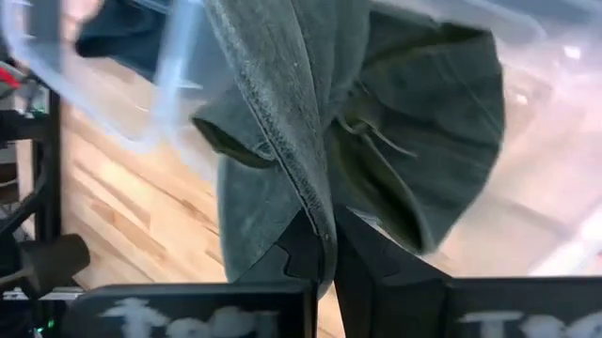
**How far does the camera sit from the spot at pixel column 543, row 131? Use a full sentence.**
Seen from the camera, the spot at pixel column 543, row 131 lies at a depth of 243 millimeters.

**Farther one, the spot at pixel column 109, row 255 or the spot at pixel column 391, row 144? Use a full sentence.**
Of the spot at pixel column 109, row 255 and the spot at pixel column 391, row 144, the more distant from the viewpoint is the spot at pixel column 109, row 255.

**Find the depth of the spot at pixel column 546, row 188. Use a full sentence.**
The estimated depth of the spot at pixel column 546, row 188 from the camera is 249 millimeters.

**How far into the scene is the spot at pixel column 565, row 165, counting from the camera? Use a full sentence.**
The camera's distance to the spot at pixel column 565, row 165 comes out to 240 millimeters.

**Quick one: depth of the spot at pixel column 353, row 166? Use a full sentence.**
From the viewpoint of this photo, the spot at pixel column 353, row 166 is 226 millimeters away.

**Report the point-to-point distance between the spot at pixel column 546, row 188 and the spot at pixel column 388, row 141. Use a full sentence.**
The Euclidean distance from the spot at pixel column 546, row 188 to the spot at pixel column 388, row 141 measures 134 millimeters.

